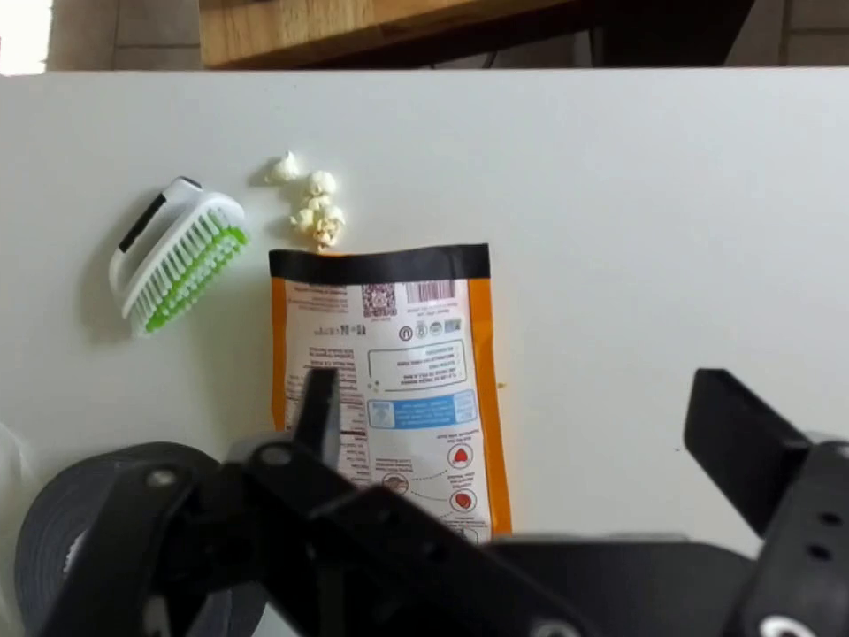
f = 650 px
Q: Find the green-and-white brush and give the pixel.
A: (180, 256)
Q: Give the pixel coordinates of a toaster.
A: Not in the image
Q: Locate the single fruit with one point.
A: Can't see any single fruit
